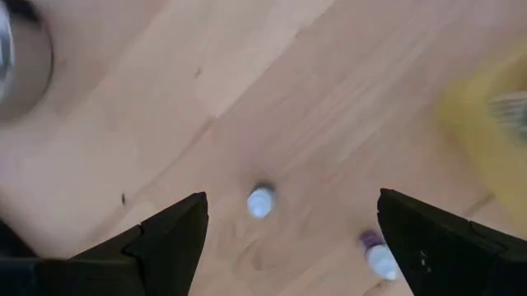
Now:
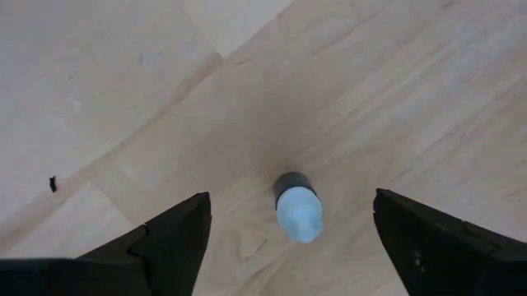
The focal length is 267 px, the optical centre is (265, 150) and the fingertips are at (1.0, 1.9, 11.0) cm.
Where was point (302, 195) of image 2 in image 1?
[268, 192]
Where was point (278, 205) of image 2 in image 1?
[252, 199]
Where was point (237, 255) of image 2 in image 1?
[234, 236]
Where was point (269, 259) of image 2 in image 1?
[254, 237]
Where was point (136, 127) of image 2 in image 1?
[170, 161]
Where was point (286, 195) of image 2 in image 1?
[256, 192]
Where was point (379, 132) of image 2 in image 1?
[315, 150]
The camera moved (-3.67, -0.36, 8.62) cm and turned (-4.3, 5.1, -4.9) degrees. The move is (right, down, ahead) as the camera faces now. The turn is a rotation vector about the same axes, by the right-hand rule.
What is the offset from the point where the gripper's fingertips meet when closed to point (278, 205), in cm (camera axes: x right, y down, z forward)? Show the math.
Match in image 1: (252, 199)
Lens distortion: small
With the camera's turn undone = (252, 199) rotated by (4.3, -5.1, 4.9) degrees = (225, 177)
Disparity in x = 225 - 278 = -53 px
Pixels from centre = 225 - 265 = -40 px
Depth = (focal length · move right - pixels from centre · move ahead) / disparity = (267 · (-3.67) - (-40) · 8.62) / (-53) = (-979.89 - (-344.8)) / (-53) = -635.09 / (-53) = 12.0 cm
Right of the camera = (x - centre x) · depth / focal length = (278 - 265) · 12.0 / 267 = 0.6 cm
Down from the camera = (y - centre y) · depth / focal length = (205 - 150) · 12.0 / 267 = 2.5 cm
Offset = (right, down, depth) - fingertips = (0.6, 2.5, 12.0) - (1.0, 1.9, 11.0) = (-0.4, 0.6, 1.0) cm
Between the fingers? maybe
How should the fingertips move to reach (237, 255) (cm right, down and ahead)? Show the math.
Match in image 1: (234, 236)
Lens distortion: small
With the camera's turn undone = (234, 236) rotated by (4.3, -5.1, 4.9) degrees = (204, 212)
Disparity in y = 212 - 255 = -43 px
Pixels from centre = 212 - 150 = 62 px
Depth = (focal length · move down - pixels from centre · move ahead) / disparity = (267 · (-0.36) - 62 · 8.62) / (-43) = (-96.12 - 534.44) / (-43) = -630.56 / (-43) = 14.7 cm
Right of the camera = (x - centre x) · depth / focal length = (237 - 265) · 14.7 / 267 = -1.5 cm
Down from the camera = (y - centre y) · depth / focal length = (255 - 150) · 14.7 / 267 = 5.8 cm
Offset = (right, down, depth) - fingertips = (-1.5, 5.8, 14.7) - (1.0, 1.9, 11.0) = (-2.5, 3.9, 3.7) cm
Between the fingers? no
